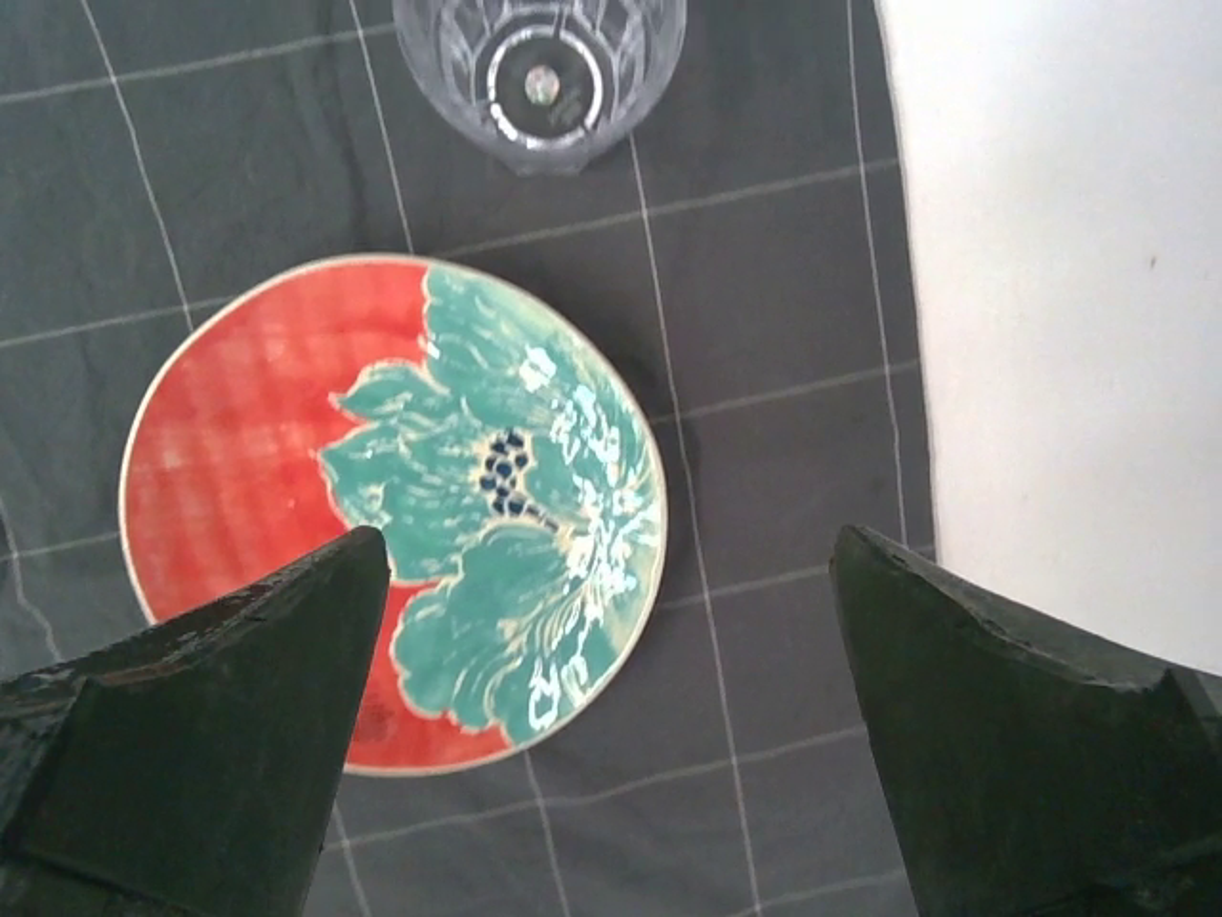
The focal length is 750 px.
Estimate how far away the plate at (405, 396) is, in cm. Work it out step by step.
Physical size ≈ 21.6 cm
Edges: (187, 342), (619, 667)
Size in the image = √((619 − 187)² + (667 − 342)²) = 541 px
Distance = focal length × physical size ÷ size in the image = 750 × 21.6 ÷ 541 = 29.9 cm
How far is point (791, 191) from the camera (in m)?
0.31
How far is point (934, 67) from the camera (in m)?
0.31
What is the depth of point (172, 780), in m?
0.08
